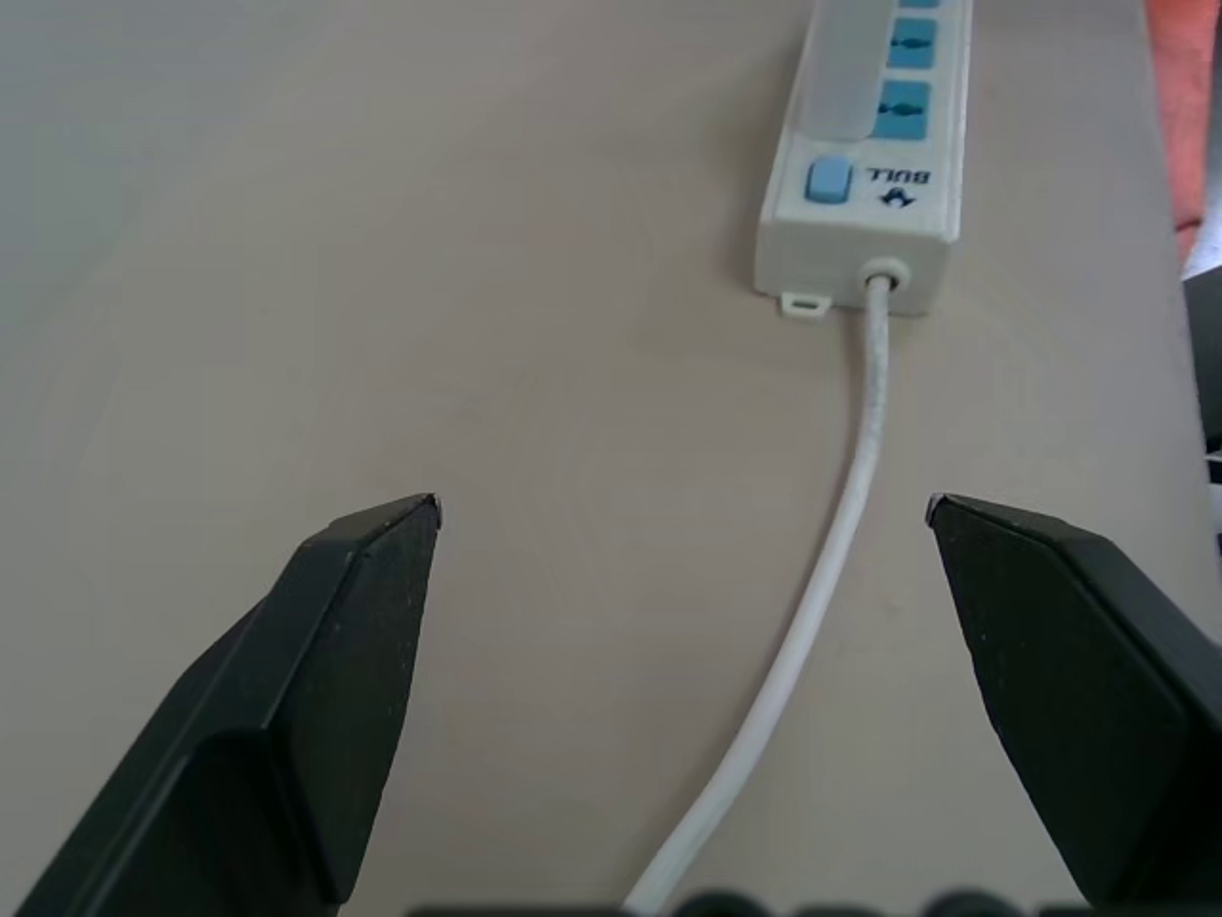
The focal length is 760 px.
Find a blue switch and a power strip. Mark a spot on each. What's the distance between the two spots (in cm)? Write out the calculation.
Blue switch: at (829, 180), depth ~ 22.8 cm
Power strip: at (863, 199), depth ~ 22.7 cm
Offset across the image ~ 1.2 cm
Depth offset = 22.8 - 22.7 = 0.1 cm
Distance = sqrt(offset across the image**2 + depth offset**2) = sqrt(1.2**2 + 0.1**2) = 1.2 cm
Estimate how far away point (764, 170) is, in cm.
27.8
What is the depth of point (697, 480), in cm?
21.1
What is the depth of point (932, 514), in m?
0.104
